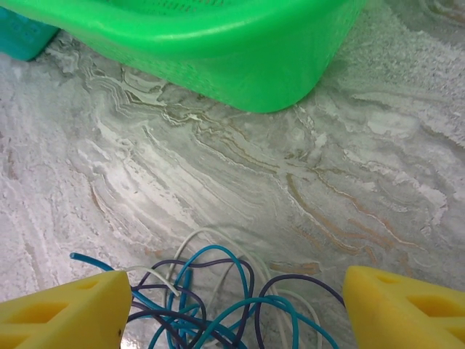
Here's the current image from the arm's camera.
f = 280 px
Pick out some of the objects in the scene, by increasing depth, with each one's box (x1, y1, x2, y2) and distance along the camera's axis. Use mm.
- green plastic basket: [0, 0, 365, 112], 75 mm
- purple cable: [136, 258, 254, 347], 129 mm
- purple cable: [254, 274, 345, 349], 130 mm
- purple cable: [127, 302, 189, 349], 131 mm
- purple cable: [127, 310, 237, 349], 132 mm
- blue cable: [167, 245, 248, 330], 146 mm
- white cable: [124, 265, 180, 297], 150 mm
- teal plastic basket: [0, 7, 57, 61], 253 mm

